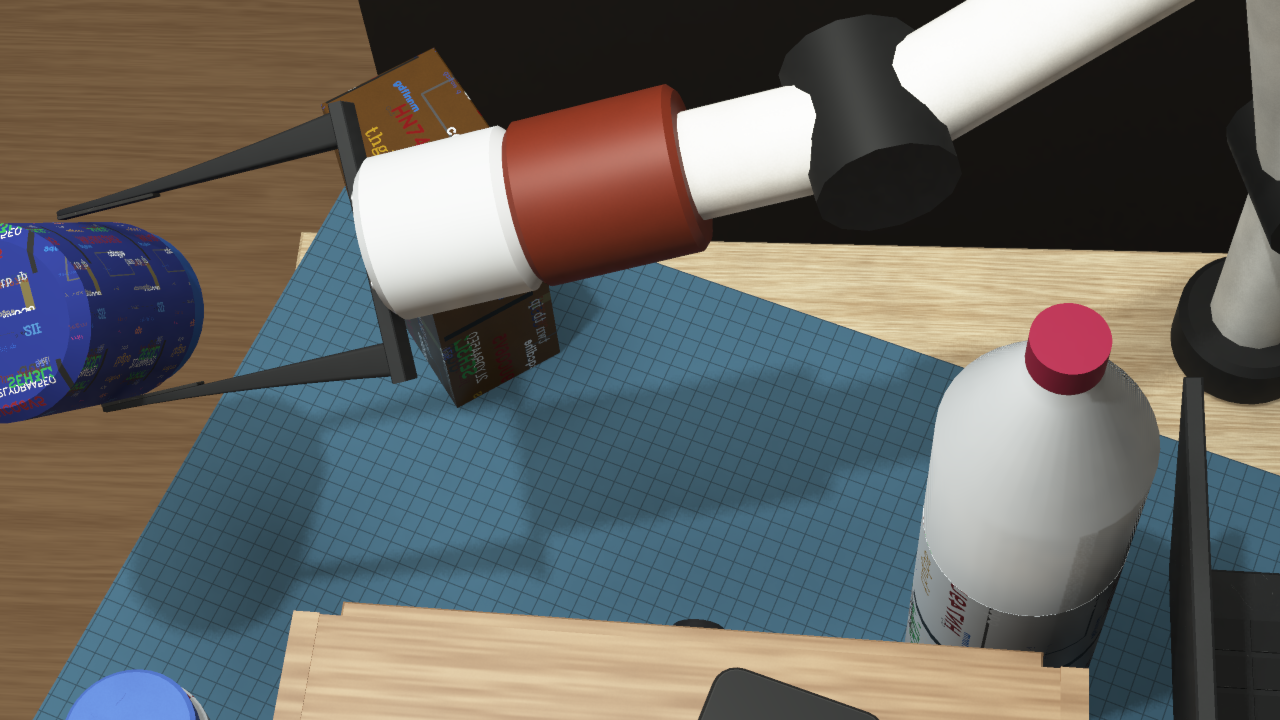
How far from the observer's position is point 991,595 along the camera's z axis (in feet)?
2.98

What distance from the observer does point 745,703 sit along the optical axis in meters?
0.88

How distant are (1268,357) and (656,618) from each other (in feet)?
1.09

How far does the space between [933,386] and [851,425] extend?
4.9 centimetres

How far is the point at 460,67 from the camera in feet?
4.78

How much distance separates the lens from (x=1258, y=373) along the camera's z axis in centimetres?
110.4

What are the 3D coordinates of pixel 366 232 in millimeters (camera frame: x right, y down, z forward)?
(-105, -49, 846)

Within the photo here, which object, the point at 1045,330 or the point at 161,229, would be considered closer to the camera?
the point at 1045,330

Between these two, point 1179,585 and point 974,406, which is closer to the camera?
point 974,406

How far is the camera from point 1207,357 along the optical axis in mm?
1111

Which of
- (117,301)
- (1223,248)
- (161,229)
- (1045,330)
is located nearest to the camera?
(1045,330)

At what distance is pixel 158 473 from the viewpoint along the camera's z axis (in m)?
2.05

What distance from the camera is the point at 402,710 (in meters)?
0.89

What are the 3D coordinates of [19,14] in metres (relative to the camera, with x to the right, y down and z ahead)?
(-0.653, -0.363, 2.321)

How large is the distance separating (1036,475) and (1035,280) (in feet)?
1.17

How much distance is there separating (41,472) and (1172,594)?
1.29 metres

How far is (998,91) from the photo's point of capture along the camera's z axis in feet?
2.69

